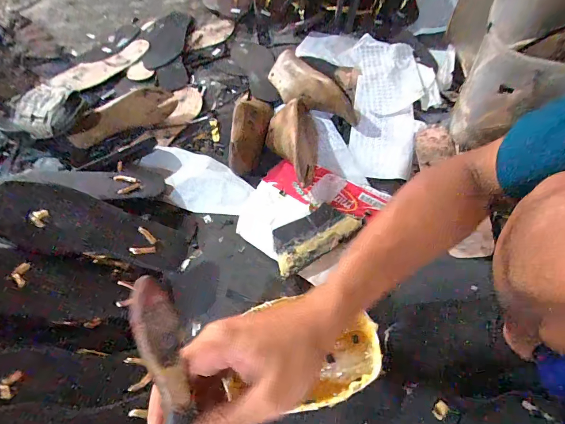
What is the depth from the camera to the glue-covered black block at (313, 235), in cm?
55.8
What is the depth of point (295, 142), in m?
0.602
